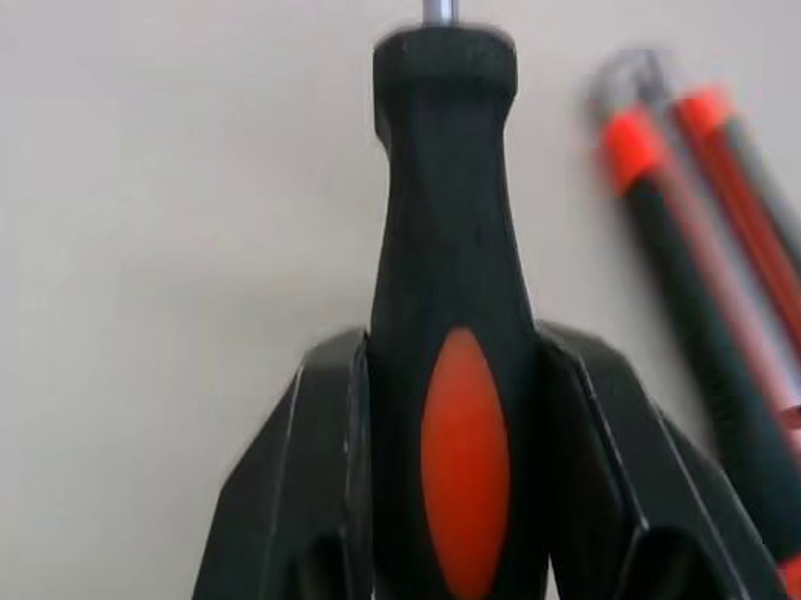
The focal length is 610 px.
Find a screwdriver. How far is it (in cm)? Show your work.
Pixel: (452, 344)
Endpoints: (368, 347), (536, 342)
Apparent span = √((536 − 368)² + (347 − 342)²) = 168 px
Actual span ≈ 2.2 cm
Depth = focal length × actual span ÷ apparent span = 610 × 2.2 ÷ 168 = 8.0 cm
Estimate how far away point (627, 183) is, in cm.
16.7
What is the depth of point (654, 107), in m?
0.178
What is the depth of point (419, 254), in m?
0.080
